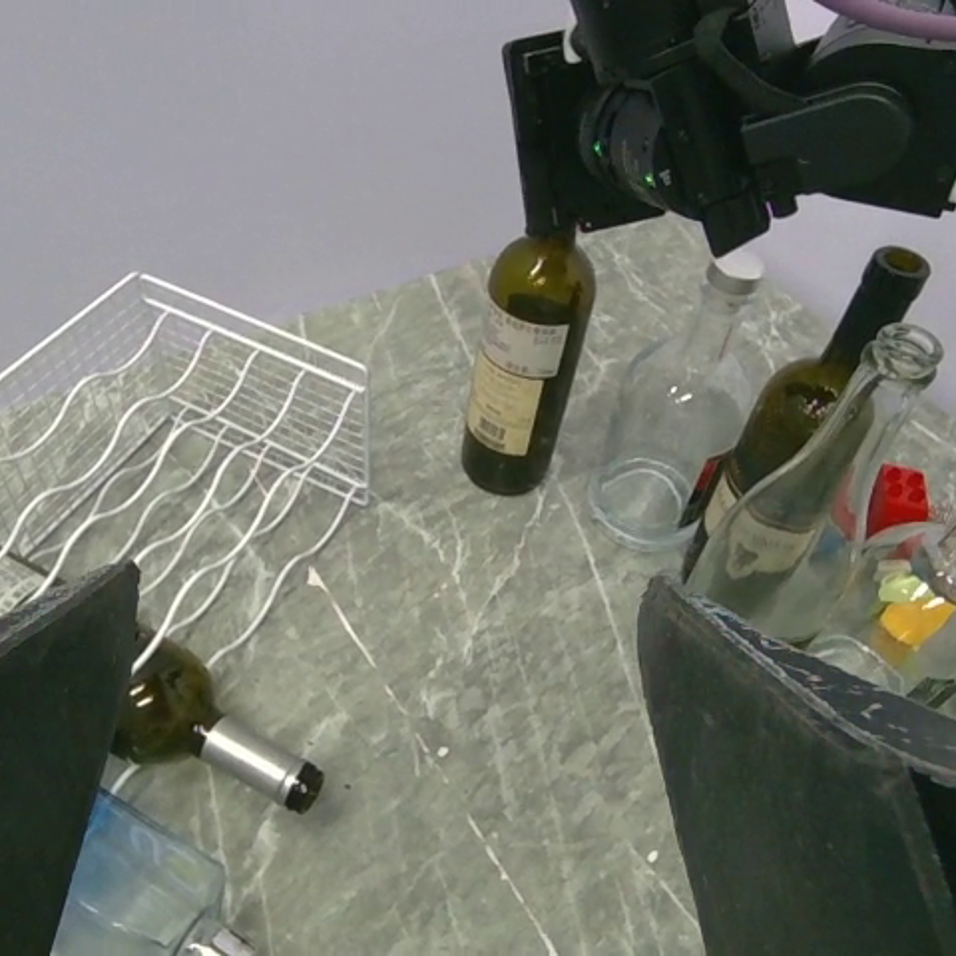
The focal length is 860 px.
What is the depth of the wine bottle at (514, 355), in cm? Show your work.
True span: about 7.0 cm
Edges: (476, 349), (574, 366)
Span in pixels = sqrt((574 - 476)^2 + (366 - 349)^2) = 99 px
Distance from the camera = focal length * true span / span in pixels = 860 * 7.0 / 99 = 60.8 cm
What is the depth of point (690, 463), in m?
0.610
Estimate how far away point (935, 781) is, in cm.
6.7
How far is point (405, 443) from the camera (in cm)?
74.1
